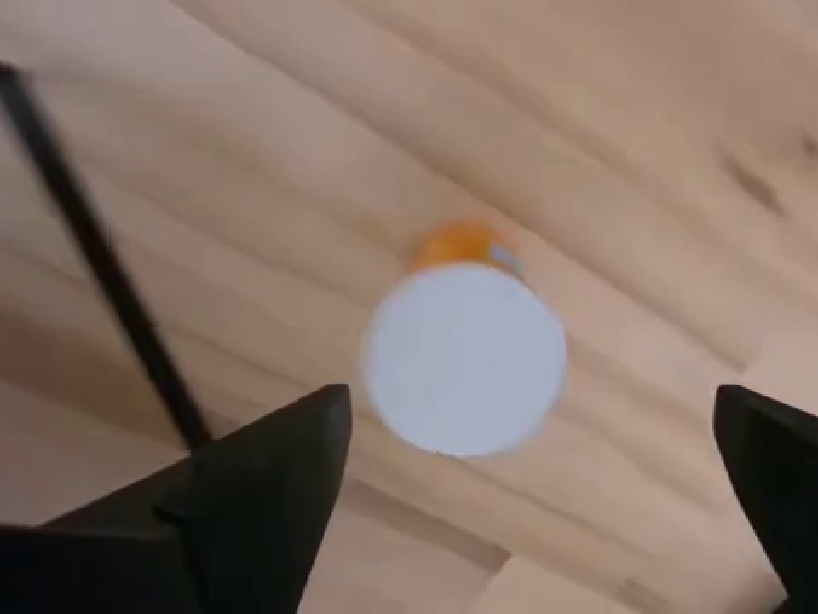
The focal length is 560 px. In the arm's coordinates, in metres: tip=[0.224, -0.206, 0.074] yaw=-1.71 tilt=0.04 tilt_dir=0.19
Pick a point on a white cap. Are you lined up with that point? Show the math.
White cap: at (466, 338)
Where the gripper would land: (535, 375)
Gap right in the image ≈ -0.015 m
Gap up in the image ≈ 0.008 m
Image right, in the arm's axes = (cos(yaw), sin(yaw)) = (cos(-1.71), sin(-1.71)) = (-0.139, -0.990)
Image up, in the arm's axes = (-sin(yaw), cos(yaw)) = (0.990, -0.139)
Move = gap right × image right + gap up × image up = -0.015 × (-0.139, -0.990) + 0.008 × (0.990, -0.139) = (0.010, 0.014) m
Target = tip + move = (0.224, -0.206) + (0.010, 0.014) = (0.234, -0.192) m
Distance to move = √(0.010² + 0.014²) = 0.017 m
Lined up (within 0.02 m)? 0.017 < 0.02, so yes
